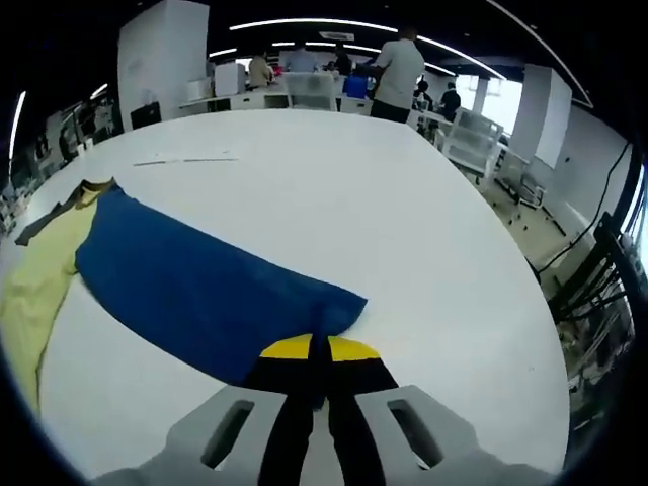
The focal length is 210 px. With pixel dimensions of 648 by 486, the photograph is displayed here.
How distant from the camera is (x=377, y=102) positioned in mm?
1429

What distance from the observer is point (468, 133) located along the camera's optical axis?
4.320 feet

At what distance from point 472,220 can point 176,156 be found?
1.726 feet

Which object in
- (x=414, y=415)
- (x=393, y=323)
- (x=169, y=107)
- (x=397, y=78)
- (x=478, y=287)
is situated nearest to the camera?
(x=414, y=415)

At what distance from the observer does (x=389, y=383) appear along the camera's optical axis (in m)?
0.063

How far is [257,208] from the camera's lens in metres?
0.212

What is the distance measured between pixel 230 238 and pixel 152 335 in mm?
106

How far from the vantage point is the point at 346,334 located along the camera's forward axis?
12.4 cm

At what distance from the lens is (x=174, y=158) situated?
32.8 cm

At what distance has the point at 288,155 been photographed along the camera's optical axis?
32.9 cm

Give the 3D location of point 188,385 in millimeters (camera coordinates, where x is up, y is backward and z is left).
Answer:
(-81, -85, 75)

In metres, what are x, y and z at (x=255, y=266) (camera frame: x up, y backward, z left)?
(-0.017, -0.151, 0.048)

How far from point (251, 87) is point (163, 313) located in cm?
315.4

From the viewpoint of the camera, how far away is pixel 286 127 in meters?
0.484

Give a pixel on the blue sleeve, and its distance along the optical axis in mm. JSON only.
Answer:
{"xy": [203, 290], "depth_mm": 134}

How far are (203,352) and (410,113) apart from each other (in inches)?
92.38

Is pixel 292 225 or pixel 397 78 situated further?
pixel 397 78
